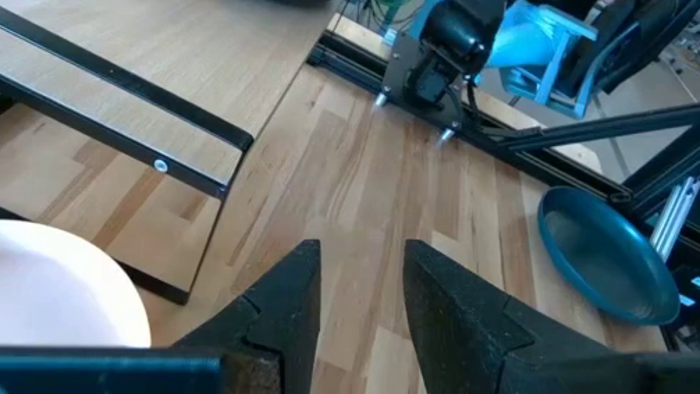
depth to the spot at 350,178: 0.502 m
estimated depth of the spot at 248,242: 0.389 m
the spot at 64,220 depth value: 0.328 m
the spot at 121,87 observed depth: 0.194 m
camera depth of the spot at 120,162: 0.383 m
